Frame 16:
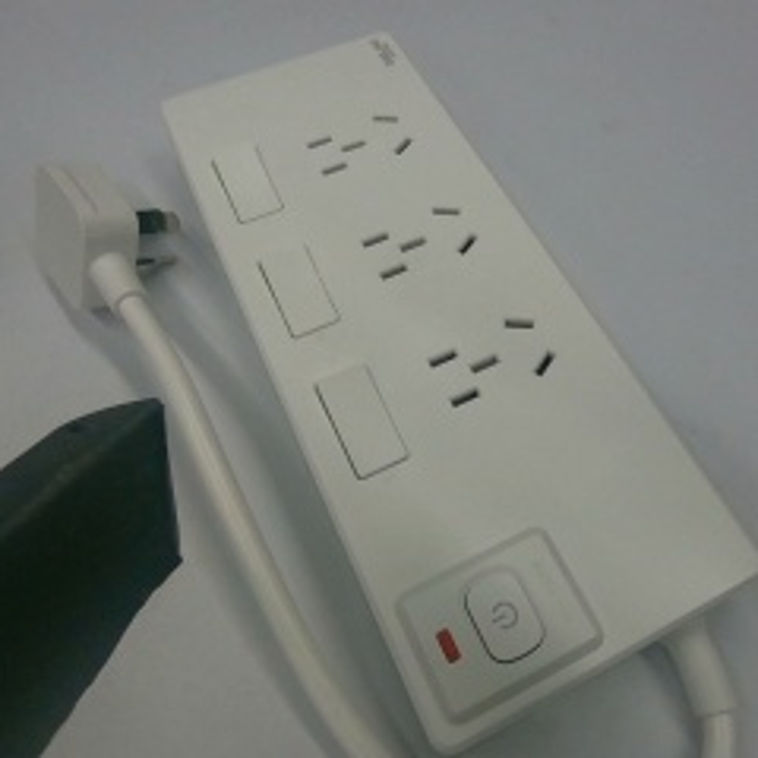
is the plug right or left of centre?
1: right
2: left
2

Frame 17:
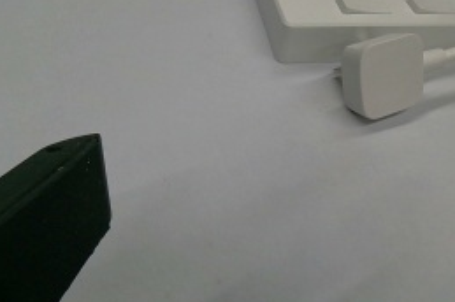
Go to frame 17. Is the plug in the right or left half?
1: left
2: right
2

